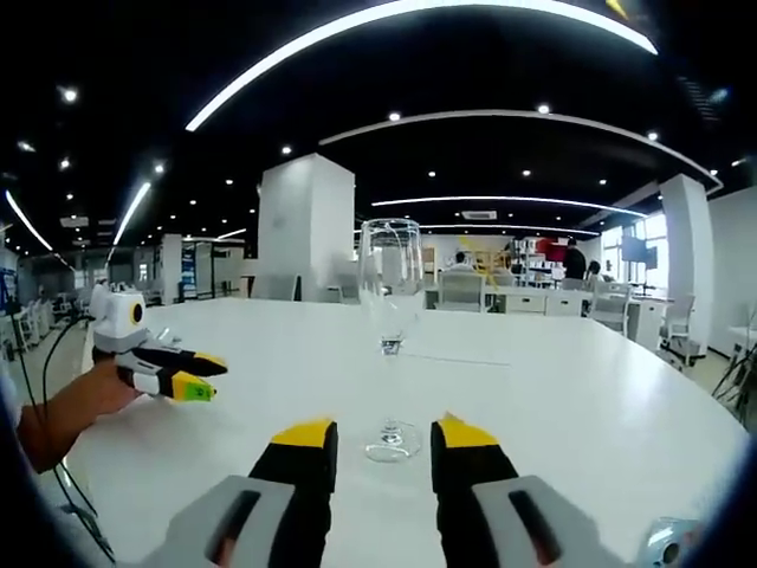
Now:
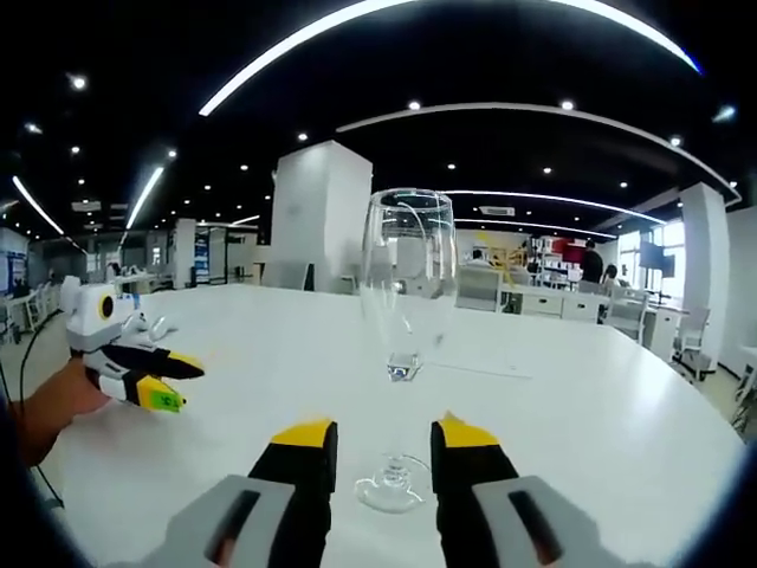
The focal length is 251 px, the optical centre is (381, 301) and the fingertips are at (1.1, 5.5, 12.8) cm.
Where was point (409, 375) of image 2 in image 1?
[395, 349]
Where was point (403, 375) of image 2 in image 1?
[390, 349]
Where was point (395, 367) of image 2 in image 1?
[384, 342]
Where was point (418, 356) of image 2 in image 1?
[402, 335]
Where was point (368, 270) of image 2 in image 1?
[362, 277]
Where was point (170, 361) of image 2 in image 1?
[197, 360]
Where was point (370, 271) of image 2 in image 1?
[364, 278]
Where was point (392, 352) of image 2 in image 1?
[382, 335]
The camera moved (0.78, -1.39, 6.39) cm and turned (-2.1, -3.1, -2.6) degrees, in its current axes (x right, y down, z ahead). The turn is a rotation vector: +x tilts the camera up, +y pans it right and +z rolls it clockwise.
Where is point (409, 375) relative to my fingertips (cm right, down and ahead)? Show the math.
Match in image 1: (395, 349)
Lens distortion: too large to triangulate
Estimated depth ~ 14.6 cm
Right of the camera ~ 1.7 cm
Down from the camera ~ 4.5 cm
Offset = (right, down, depth) - fingertips = (1.7, 4.5, 14.6) - (1.1, 5.5, 12.8) = (0.6, -1.0, 1.8) cm
Is that point where the fingertips would close? no
